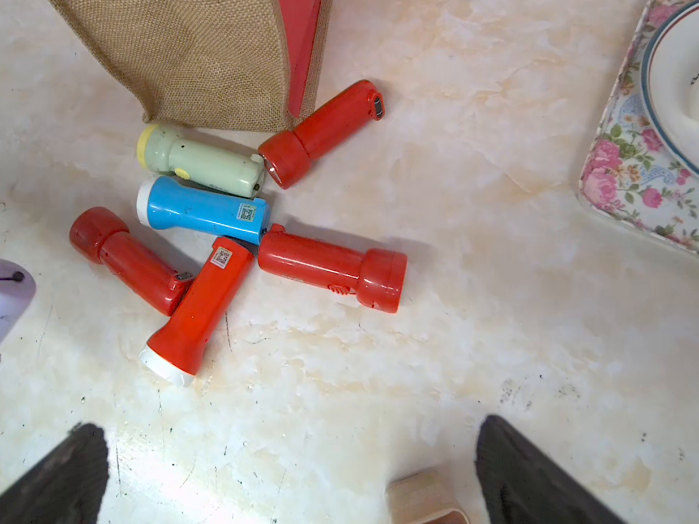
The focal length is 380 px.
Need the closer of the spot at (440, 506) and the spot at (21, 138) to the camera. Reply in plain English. The spot at (440, 506), it seems.
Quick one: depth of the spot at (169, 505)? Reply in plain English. 304 millimetres, roughly.
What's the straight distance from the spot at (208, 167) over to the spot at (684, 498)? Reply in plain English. They're about 420 millimetres apart.
